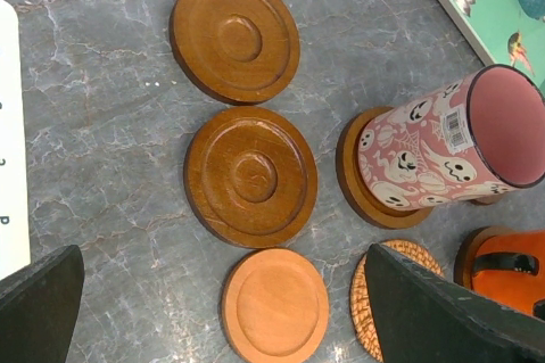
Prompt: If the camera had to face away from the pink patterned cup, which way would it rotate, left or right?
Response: left

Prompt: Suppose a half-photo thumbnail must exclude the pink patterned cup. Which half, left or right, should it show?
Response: left

